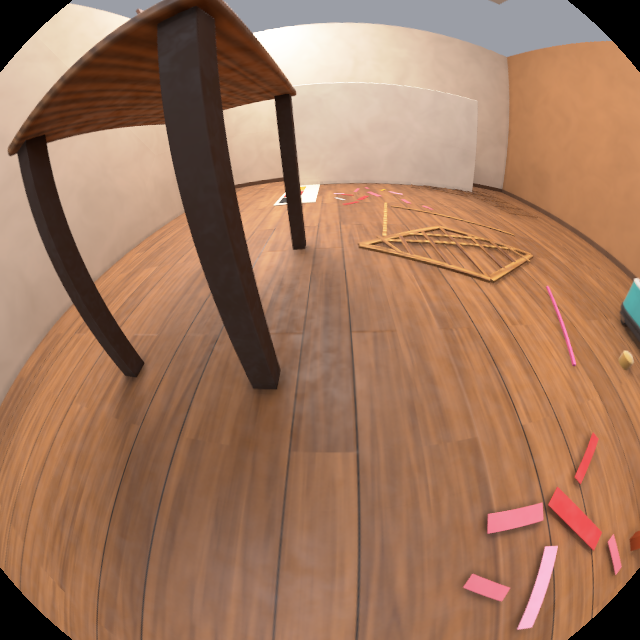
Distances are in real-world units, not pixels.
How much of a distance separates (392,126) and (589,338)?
105.37 inches

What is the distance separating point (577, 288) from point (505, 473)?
1.183m

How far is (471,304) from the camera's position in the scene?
2.358 ft

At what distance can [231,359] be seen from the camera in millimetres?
616

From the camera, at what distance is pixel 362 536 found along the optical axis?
0.943ft

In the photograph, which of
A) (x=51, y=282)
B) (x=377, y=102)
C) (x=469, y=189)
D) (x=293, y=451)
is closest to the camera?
(x=293, y=451)

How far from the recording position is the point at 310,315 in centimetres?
73.1

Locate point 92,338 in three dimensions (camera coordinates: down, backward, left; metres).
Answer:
(0.080, -0.725, 0.982)

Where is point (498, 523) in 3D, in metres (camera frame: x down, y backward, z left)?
(0.360, -0.237, -0.316)

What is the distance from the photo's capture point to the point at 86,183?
37.55 inches

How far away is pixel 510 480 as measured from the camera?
30.2cm

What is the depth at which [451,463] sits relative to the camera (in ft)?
1.197

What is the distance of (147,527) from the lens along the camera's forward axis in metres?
0.269

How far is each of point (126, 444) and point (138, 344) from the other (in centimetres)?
38.4

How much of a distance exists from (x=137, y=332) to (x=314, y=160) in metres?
2.532

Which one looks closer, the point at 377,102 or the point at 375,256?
the point at 375,256

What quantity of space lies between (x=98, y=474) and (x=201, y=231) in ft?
2.066

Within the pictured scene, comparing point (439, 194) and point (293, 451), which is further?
point (439, 194)

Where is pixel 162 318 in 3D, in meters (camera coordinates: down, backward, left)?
(-0.006, -0.782, 0.590)

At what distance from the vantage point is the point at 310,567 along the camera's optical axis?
0.815ft

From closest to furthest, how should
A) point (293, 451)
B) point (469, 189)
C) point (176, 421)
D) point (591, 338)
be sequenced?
point (293, 451)
point (176, 421)
point (591, 338)
point (469, 189)

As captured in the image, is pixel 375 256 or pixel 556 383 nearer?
pixel 556 383

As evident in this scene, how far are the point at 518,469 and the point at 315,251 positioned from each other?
107.0 centimetres
